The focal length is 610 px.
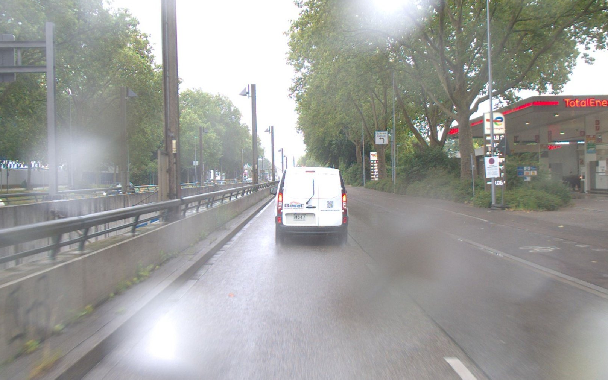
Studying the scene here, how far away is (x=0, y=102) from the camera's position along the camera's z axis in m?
46.4

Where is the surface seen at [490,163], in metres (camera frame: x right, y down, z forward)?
(7.94, -1.08, 25.76)

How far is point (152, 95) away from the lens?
2571 inches

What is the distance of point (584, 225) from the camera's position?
17290 millimetres

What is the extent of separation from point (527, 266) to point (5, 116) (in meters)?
46.0

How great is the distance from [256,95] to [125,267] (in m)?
29.4

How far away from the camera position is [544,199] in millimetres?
24458

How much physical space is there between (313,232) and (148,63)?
177ft

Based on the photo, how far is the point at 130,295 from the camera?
769 centimetres

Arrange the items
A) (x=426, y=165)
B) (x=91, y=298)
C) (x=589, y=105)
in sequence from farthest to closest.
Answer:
(x=426, y=165) > (x=589, y=105) > (x=91, y=298)

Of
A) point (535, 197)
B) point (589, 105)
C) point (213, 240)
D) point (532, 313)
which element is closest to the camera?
point (532, 313)

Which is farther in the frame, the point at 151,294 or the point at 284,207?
the point at 284,207

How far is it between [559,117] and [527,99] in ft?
20.5

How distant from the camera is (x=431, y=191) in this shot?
122ft

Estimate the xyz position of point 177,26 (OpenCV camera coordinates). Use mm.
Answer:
(-2499, -3078, 11941)

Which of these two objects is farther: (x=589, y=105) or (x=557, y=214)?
(x=589, y=105)

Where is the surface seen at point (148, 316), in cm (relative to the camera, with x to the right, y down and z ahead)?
(-171, 133, 675)

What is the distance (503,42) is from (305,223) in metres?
24.5

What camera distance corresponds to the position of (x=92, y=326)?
19.6 feet

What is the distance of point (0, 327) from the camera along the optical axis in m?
4.50

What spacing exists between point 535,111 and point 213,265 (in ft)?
97.9

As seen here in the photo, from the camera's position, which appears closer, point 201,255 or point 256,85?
point 201,255

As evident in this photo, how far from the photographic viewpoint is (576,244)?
539 inches
